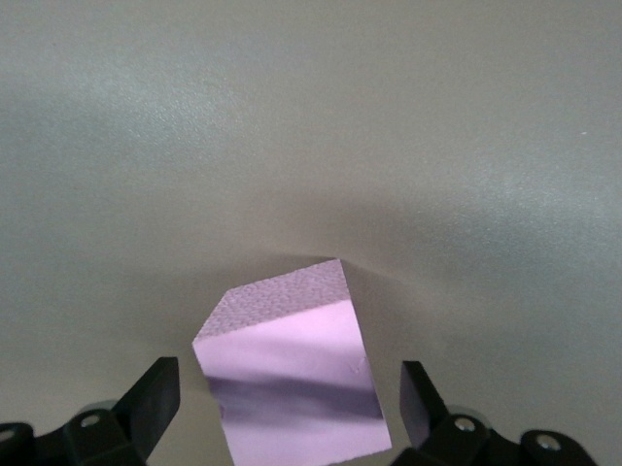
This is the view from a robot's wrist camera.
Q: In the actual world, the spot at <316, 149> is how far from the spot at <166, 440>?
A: 0.178 meters
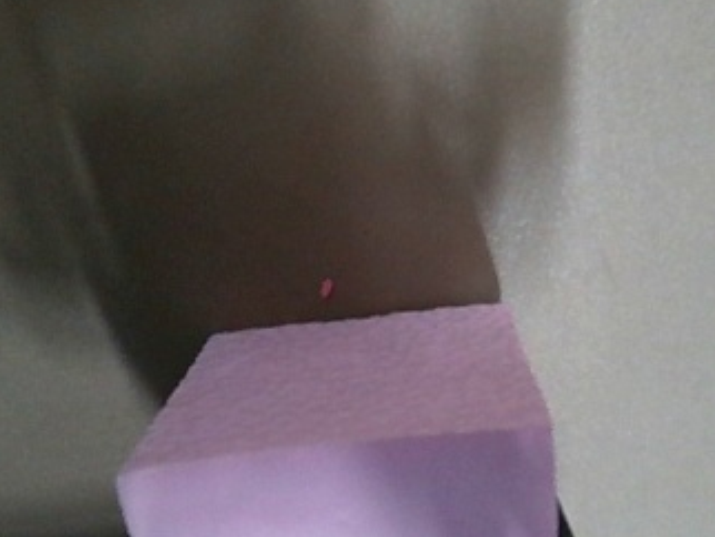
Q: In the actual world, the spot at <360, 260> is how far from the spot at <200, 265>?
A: 0.030 meters
